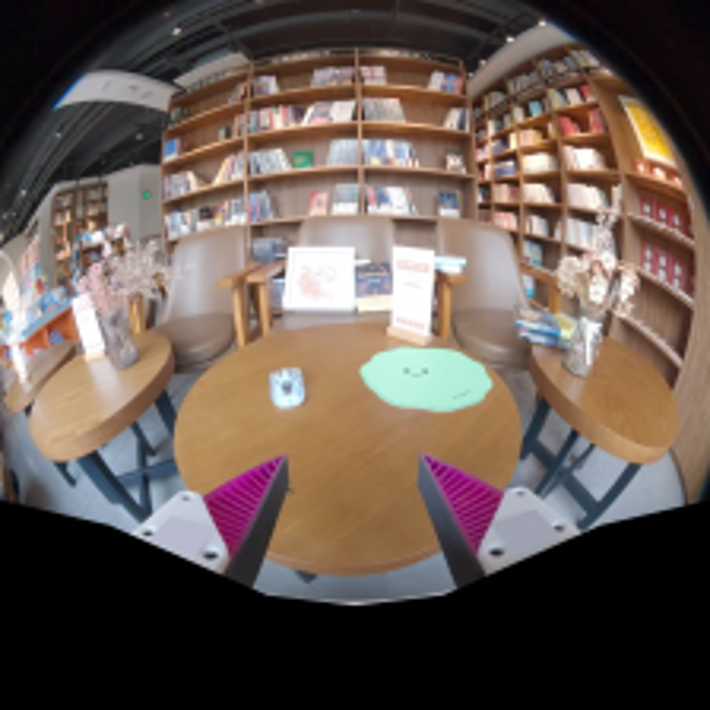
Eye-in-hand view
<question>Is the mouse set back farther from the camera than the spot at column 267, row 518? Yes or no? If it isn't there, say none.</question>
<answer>yes</answer>
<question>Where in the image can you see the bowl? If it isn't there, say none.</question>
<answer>none</answer>
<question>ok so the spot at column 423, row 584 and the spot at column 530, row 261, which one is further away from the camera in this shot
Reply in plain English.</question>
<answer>Seen from the camera, of the spot at column 423, row 584 and the spot at column 530, row 261 the further one is the spot at column 530, row 261.</answer>
